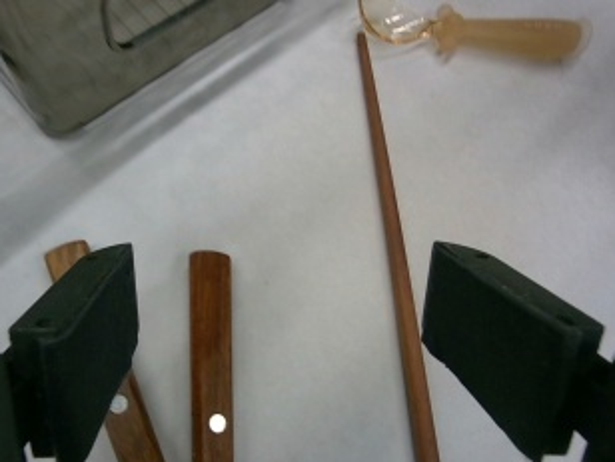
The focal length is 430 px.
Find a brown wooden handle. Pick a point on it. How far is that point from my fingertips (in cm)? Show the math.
Where the fingertips would meet: pixel (287, 265), depth ≈ 11.2 cm
Brown wooden handle: pixel (208, 263), depth ≈ 16.2 cm
Forward = object depth − fingertip depth = 16.2 − 11.2 = 5.0 cm
Right of the fingertips ≈ -2.4 cm
Down from the fingertips ≈ 0.2 cm
Total distance = √(forward² + right² + down²) = √(5.0² + (-2.4)² + 0.2²) = 5.5 cm
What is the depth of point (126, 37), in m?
0.156
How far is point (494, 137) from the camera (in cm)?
21.5
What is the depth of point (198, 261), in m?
0.162
